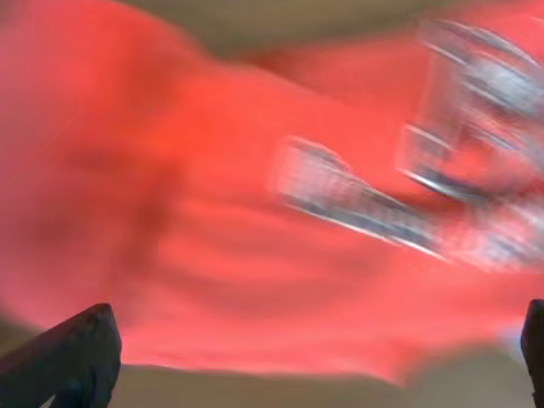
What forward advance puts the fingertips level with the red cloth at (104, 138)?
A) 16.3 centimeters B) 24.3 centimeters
A
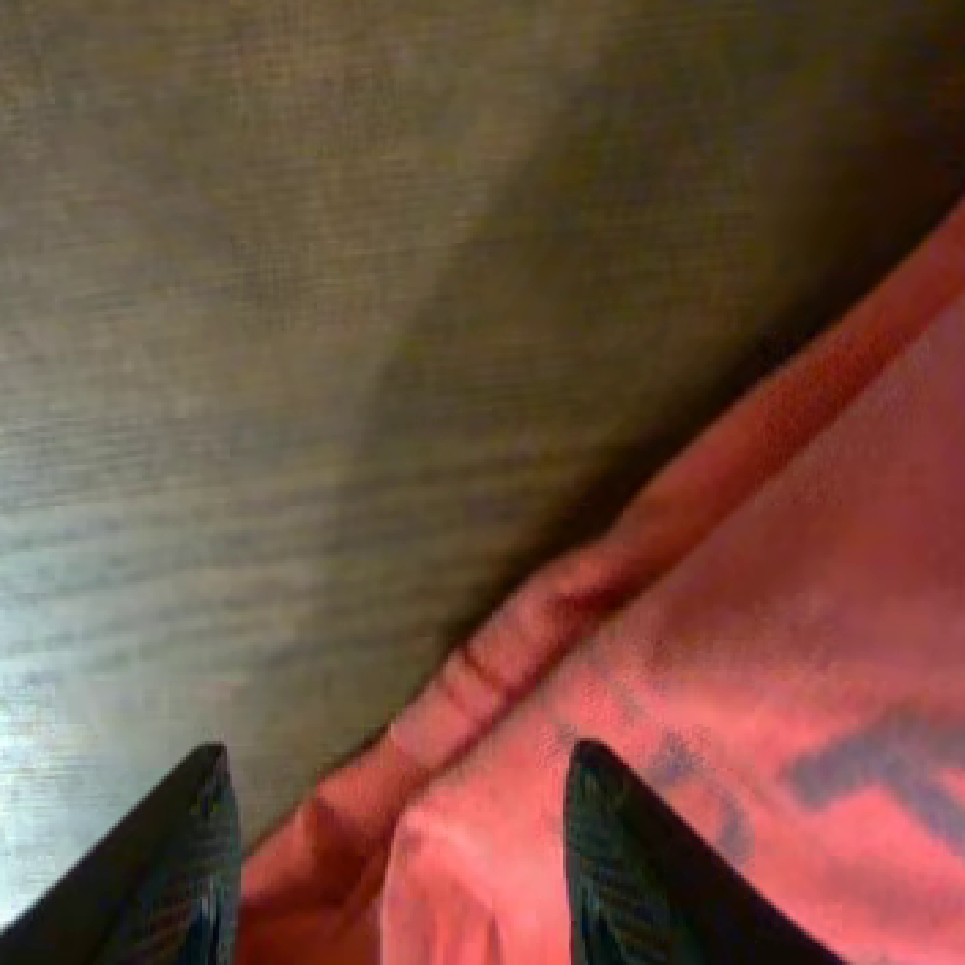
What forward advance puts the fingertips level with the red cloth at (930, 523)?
2.9 centimeters
